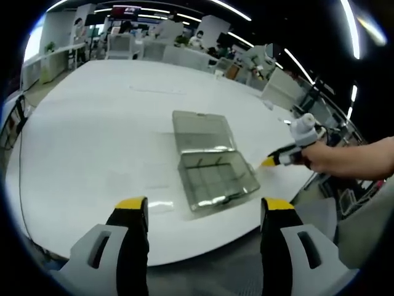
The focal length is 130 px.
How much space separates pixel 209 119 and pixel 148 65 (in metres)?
0.802

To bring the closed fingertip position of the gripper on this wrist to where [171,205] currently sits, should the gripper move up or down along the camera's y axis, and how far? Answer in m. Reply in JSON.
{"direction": "down", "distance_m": 0.068}

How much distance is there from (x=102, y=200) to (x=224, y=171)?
0.295m

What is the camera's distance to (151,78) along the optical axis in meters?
0.612

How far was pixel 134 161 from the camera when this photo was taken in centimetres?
26.2

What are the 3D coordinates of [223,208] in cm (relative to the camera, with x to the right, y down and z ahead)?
(4.6, 14.2, 25.7)

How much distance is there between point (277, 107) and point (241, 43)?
3.980 m

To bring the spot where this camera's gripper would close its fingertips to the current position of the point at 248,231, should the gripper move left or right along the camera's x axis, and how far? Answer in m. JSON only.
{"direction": "right", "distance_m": 0.106}

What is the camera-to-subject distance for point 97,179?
0.639 feet

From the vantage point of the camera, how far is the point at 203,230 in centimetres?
21.1

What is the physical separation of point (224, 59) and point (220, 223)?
9.792 feet

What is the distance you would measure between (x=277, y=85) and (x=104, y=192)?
1.443 metres

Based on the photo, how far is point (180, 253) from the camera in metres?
0.164

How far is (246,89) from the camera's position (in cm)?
118.8

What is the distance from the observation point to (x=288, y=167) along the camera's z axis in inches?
18.32

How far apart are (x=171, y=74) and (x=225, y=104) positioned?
0.424 meters

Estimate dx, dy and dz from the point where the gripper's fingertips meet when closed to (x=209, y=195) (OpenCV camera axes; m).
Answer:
(0.018, 0.062, 0.146)

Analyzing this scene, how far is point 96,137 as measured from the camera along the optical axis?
0.255 meters

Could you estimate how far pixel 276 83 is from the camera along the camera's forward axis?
103.4cm

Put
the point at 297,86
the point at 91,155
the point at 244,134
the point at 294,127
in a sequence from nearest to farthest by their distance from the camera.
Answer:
the point at 91,155 < the point at 294,127 < the point at 244,134 < the point at 297,86

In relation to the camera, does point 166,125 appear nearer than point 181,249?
No

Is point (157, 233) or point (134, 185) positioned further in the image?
point (134, 185)

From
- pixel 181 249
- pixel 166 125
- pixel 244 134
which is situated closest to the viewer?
pixel 181 249

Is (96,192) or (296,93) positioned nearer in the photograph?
(96,192)

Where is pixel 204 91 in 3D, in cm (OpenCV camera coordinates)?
(1.3, -28.6, 69.4)

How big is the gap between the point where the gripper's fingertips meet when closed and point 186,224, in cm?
13.4

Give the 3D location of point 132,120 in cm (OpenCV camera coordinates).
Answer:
(-20.8, -6.8, 34.7)
